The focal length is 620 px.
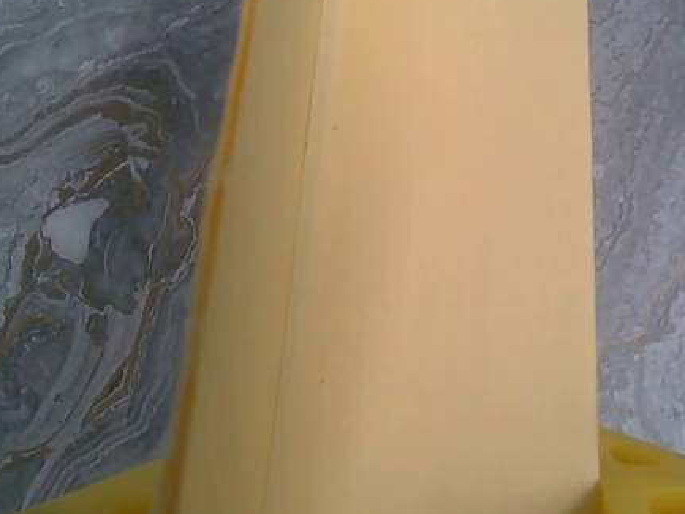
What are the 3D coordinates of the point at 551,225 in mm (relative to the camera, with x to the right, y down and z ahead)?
(26, -4, 74)

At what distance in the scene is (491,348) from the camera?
0.071m

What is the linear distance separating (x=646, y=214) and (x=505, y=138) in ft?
0.414

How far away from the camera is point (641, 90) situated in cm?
18.9

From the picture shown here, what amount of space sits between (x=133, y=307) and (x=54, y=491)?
0.180ft

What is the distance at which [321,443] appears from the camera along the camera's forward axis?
6.9cm

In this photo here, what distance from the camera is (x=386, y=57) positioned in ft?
0.255

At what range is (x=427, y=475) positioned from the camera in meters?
0.068

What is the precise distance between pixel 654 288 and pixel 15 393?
7.53 inches

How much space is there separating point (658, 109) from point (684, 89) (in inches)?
0.46

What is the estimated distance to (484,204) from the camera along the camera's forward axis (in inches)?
2.92

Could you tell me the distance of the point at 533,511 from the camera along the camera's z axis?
2.64 inches

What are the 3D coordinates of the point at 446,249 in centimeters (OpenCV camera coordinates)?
(1.2, -0.1, 7.3)

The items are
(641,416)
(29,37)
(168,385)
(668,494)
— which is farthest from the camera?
(29,37)

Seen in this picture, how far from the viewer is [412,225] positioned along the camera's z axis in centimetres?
7.3

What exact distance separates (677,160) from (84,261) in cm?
18.7

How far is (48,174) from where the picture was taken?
0.694 ft

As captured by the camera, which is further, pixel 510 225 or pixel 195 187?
pixel 195 187

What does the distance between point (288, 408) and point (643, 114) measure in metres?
0.167

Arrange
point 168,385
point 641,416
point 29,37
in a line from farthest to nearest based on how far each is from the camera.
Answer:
point 29,37 > point 168,385 > point 641,416

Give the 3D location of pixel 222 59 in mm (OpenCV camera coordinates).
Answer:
(-40, -67, 212)

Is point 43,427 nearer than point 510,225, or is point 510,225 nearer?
point 510,225

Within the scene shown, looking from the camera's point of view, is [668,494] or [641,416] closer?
[668,494]
